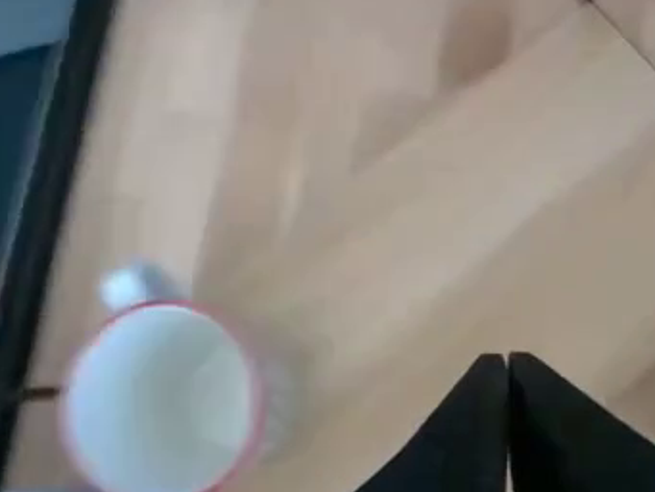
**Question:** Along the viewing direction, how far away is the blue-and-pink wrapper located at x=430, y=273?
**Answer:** No blue-and-pink wrapper in view, so I can't say.

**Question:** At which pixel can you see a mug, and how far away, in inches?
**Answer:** x=162, y=394, 10.9 in

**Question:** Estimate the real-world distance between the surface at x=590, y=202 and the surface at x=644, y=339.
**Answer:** About 3.4 in.

